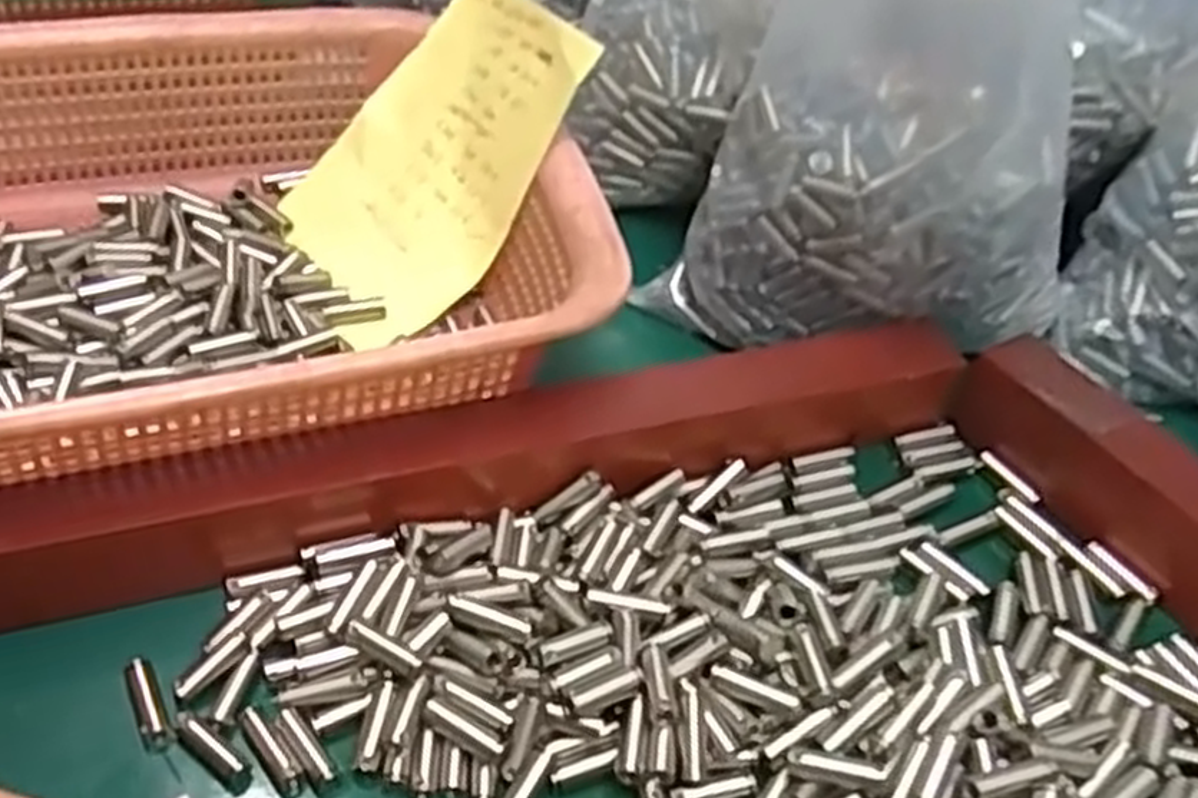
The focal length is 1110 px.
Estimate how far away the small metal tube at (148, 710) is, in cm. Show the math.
Opposite edges: (136, 657), (161, 751)
True span ≈ 2.8 cm
Apparent span = √((161 - 136)² + (751 - 657)²) = 97 px
Distance from the camera = focal length × true span / apparent span = 1110 × 2.8 / 97 = 32.0 cm
